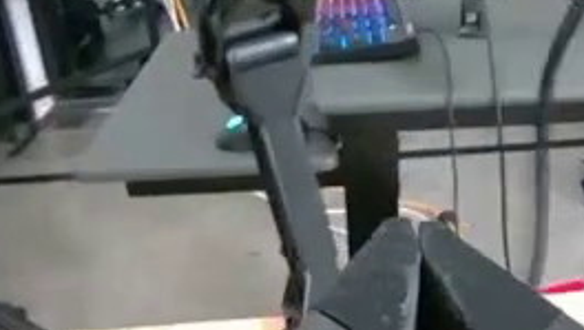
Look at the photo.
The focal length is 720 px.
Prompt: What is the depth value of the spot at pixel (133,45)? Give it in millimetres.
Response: Relative to the camera, the spot at pixel (133,45) sits at a depth of 3531 millimetres.

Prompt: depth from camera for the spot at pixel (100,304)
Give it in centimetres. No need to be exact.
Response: The distance between the lens and the spot at pixel (100,304) is 219 centimetres.

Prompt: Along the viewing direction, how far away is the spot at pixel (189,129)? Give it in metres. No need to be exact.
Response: The spot at pixel (189,129) sits 1.07 metres from the camera.

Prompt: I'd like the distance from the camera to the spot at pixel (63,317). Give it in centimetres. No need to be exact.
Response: Looking through the camera, the spot at pixel (63,317) is about 215 centimetres away.

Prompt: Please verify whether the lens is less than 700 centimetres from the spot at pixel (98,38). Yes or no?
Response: yes

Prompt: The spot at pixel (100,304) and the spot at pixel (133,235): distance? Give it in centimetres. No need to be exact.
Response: As the crow flies, the spot at pixel (100,304) to the spot at pixel (133,235) is 36 centimetres.

